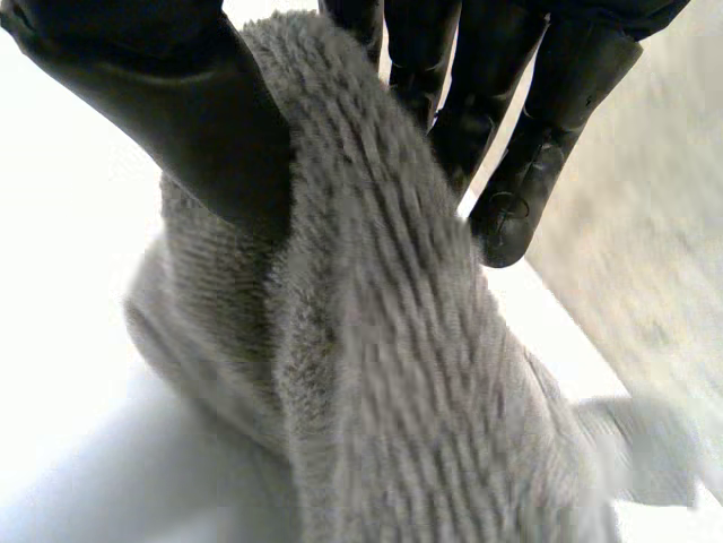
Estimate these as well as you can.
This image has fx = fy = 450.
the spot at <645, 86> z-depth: 0.555 meters
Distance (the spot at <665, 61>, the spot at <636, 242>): 0.223 meters
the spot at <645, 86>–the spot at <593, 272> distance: 0.243 meters
